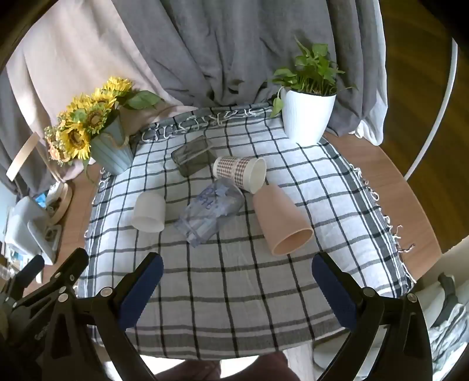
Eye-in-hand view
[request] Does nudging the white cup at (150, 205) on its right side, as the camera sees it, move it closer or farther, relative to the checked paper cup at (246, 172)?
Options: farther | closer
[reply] farther
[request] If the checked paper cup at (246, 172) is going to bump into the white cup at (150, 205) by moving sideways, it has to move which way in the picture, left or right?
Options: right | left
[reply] left
